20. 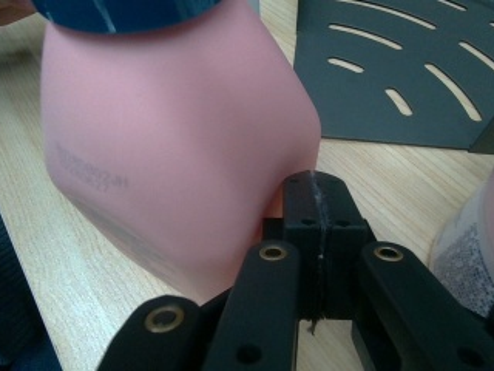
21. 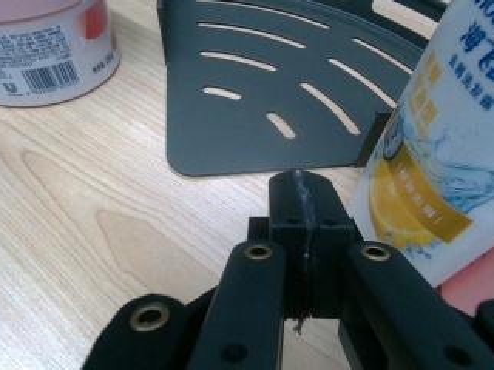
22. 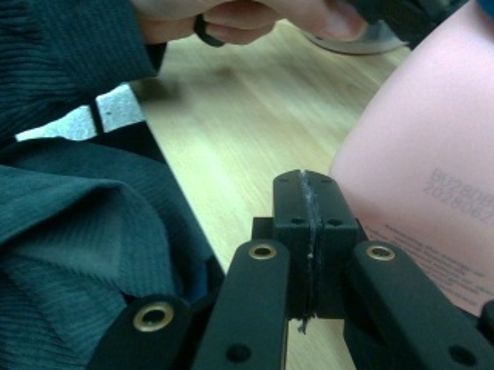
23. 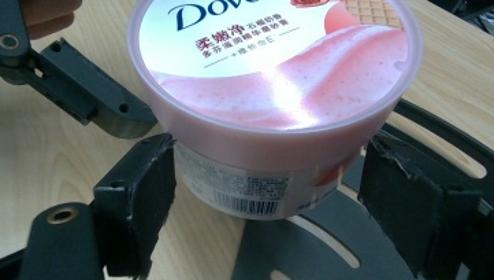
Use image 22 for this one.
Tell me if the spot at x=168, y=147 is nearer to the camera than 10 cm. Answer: no
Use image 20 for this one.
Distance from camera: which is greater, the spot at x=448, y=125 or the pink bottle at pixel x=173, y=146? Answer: the spot at x=448, y=125
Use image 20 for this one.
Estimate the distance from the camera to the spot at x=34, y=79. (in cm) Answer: 23.1 cm
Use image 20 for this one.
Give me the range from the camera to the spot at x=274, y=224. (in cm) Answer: 9.4 cm
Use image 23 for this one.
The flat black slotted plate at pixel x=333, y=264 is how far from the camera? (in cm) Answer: 18.6 cm
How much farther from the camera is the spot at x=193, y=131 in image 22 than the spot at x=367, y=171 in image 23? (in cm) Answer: 11.2 cm
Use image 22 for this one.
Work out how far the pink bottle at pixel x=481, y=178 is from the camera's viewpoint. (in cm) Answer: 8.8 cm
